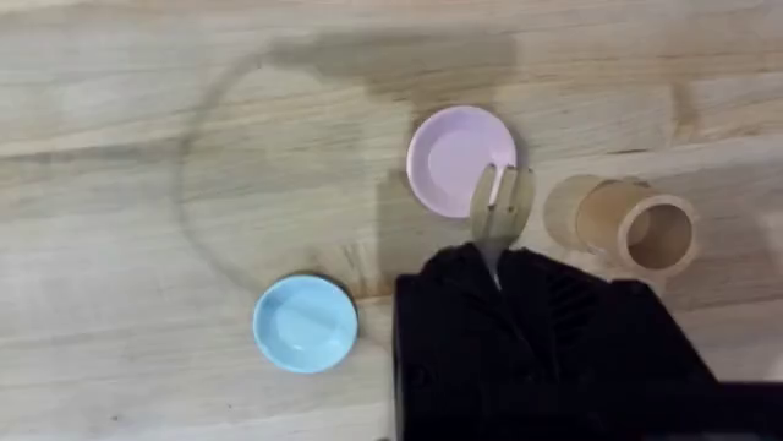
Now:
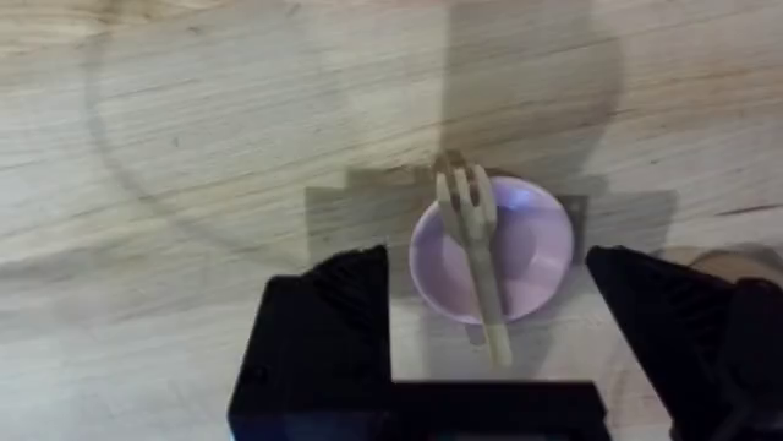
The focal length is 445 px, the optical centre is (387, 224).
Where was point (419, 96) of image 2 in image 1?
[419, 51]
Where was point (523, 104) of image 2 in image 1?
[484, 63]
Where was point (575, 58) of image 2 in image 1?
[516, 38]
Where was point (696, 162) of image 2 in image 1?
[592, 114]
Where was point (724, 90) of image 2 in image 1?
[605, 68]
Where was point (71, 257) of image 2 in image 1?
[162, 142]
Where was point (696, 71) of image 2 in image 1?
[588, 54]
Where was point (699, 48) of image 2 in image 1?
[588, 40]
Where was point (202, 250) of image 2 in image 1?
[259, 146]
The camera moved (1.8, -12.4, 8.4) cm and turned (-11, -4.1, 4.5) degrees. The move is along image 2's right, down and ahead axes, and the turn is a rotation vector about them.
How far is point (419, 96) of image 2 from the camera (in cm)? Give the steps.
In image 1: (419, 51)
Lens distortion: small
Corrected for the turn = (419, 51) rotated by (11, 4.1, -4.5) degrees = (437, -62)
Parallax in y = -62 − 96 = -158 px
Pixels from centre = -62 − 224 = -286 px
Depth = (focal length × move down − pixels from centre × move ahead) ÷ parallax = (445 × (-12.4) − (-286) × 8.4) ÷ (-158) = (-5518 − (-2402.4)) ÷ (-158) = -3115.6 ÷ (-158) = 19.7 cm
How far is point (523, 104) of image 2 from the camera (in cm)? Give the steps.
In image 1: (484, 63)
Lens distortion: small
Corrected for the turn = (484, 63) rotated by (11, 4.1, -4.5) degrees = (511, -56)
Parallax in y = -56 − 104 = -160 px
Pixels from centre = -56 − 224 = -280 px
Depth = (focal length × move down − pixels from centre × move ahead) ÷ parallax = (445 × (-12.4) − (-280) × 8.4) ÷ (-160) = (-5518 − (-2352)) ÷ (-160) = -3166 ÷ (-160) = 19.8 cm
